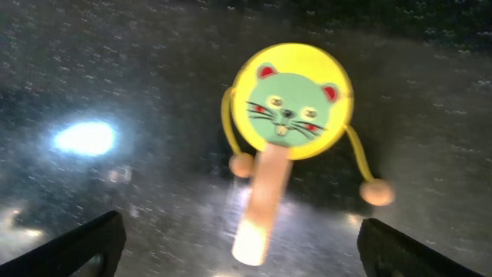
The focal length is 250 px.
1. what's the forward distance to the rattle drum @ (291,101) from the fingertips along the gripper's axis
about 0.025 metres
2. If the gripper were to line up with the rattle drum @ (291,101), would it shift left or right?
right
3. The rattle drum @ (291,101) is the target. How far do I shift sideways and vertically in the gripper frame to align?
right by 0.018 metres / up by 0.040 metres
